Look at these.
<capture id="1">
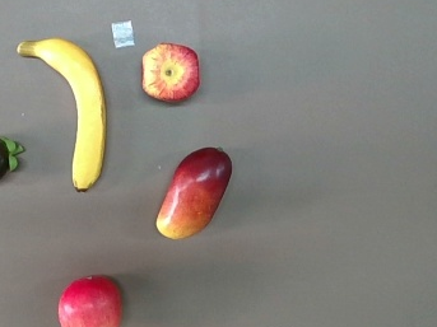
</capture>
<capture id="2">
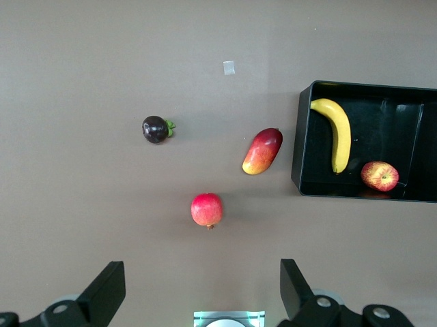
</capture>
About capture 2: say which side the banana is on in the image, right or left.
right
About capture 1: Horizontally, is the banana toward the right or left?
left
